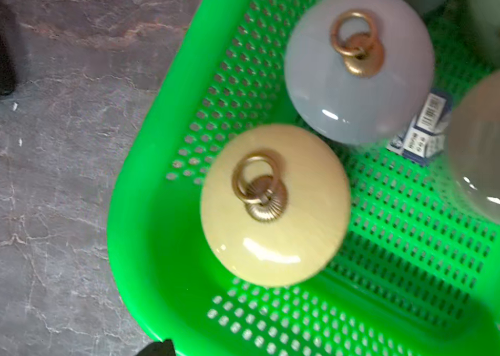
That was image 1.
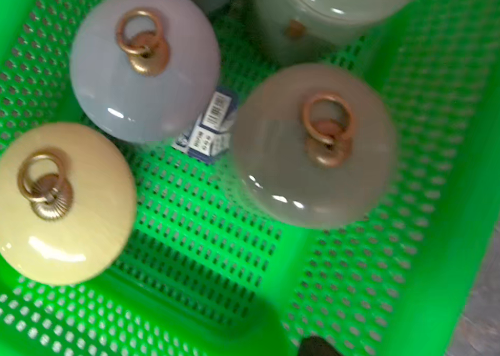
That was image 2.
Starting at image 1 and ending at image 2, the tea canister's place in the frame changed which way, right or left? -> left
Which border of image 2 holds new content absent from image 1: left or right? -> right
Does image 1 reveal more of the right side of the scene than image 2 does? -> no
